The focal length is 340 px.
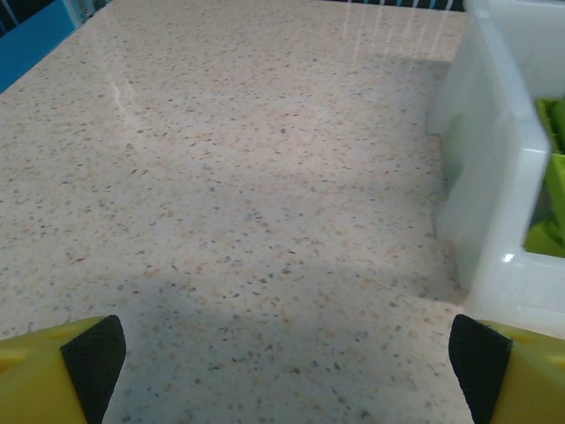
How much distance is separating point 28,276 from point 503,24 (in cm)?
29.3

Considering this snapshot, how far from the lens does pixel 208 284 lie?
166 mm

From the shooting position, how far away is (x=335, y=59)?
1.004 feet

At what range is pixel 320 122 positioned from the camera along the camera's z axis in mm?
247

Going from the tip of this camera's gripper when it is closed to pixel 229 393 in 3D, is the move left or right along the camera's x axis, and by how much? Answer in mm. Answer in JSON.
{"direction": "left", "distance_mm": 22}

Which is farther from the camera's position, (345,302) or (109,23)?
(109,23)

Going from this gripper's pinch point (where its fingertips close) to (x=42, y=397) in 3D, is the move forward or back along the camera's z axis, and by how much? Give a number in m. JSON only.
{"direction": "back", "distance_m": 0.029}

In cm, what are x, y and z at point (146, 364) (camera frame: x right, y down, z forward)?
(-5.6, 6.3, 14.2)

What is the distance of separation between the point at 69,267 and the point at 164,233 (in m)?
0.048

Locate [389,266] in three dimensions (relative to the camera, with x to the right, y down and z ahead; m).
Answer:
(0.054, 0.028, 0.174)

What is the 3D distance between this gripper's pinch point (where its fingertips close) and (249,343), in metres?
0.062

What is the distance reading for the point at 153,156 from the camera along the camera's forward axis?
0.725 feet

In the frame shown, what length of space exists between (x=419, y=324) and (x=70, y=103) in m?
0.278

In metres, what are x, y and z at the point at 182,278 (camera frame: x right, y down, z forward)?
(-0.049, 0.033, 0.167)

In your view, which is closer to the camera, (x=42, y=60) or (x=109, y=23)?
(x=42, y=60)

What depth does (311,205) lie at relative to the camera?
0.198 metres

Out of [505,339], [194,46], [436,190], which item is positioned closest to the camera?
[505,339]

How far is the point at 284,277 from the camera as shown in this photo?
0.169m

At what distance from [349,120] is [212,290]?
15.8 cm

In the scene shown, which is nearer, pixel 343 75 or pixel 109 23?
pixel 343 75

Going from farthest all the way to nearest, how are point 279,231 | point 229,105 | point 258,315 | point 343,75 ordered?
point 343,75, point 229,105, point 279,231, point 258,315

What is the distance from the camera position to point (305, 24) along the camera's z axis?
351 millimetres

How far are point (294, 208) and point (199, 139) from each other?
87 millimetres

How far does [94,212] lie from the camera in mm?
192

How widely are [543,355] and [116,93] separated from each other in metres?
0.296

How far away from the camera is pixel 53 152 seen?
22.2 centimetres

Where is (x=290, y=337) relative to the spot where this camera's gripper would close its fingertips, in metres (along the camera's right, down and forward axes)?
(0.002, 0.021, 0.057)
